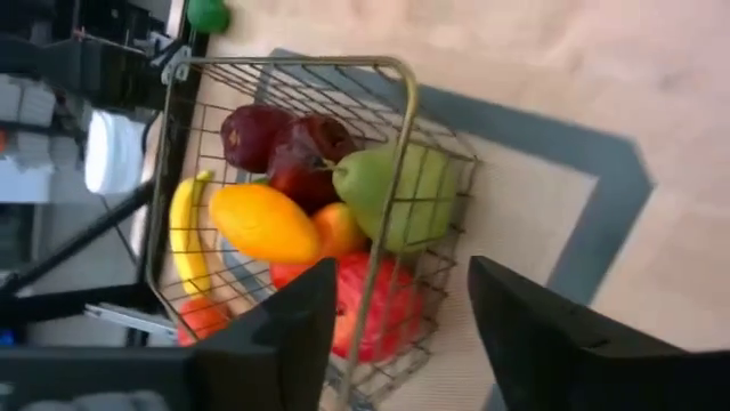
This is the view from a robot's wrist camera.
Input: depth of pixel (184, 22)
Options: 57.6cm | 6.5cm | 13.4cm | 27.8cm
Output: 57.6cm
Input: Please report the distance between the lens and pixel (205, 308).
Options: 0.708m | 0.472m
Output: 0.472m
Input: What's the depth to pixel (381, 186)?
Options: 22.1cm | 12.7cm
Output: 22.1cm
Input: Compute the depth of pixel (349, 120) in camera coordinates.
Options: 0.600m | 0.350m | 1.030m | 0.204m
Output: 0.350m
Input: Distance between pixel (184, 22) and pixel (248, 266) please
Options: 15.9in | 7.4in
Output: 15.9in
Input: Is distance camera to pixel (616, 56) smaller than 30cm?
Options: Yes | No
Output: Yes
